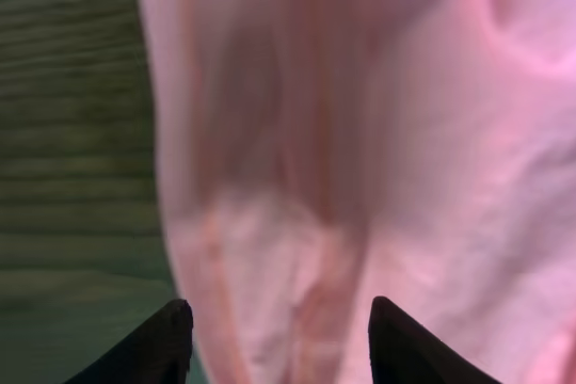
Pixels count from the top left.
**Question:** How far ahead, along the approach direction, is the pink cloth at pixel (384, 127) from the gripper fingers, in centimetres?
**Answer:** 5.4 cm ahead.

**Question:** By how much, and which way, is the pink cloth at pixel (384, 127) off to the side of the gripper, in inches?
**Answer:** Close to 1.6 in to the right.

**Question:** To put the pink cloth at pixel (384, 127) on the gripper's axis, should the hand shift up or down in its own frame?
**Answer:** You'd move up.

